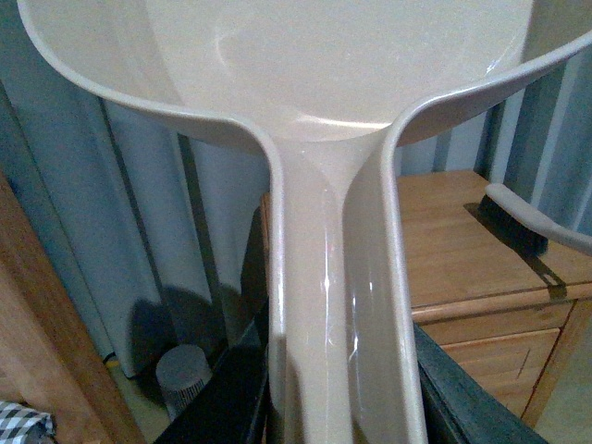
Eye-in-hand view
> Kindly provide the distance between the surface at column 54, row 314 and the surface at column 241, row 205.
45.3 centimetres
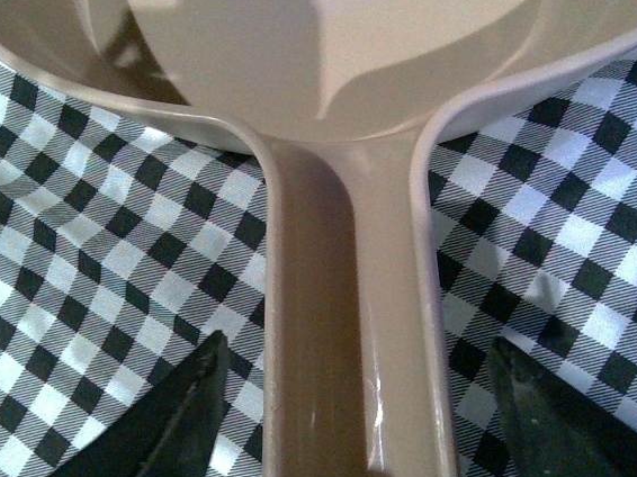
> Kindly provide the distance between the surface at column 601, row 154 and the surface at column 621, row 405.
7.6 centimetres
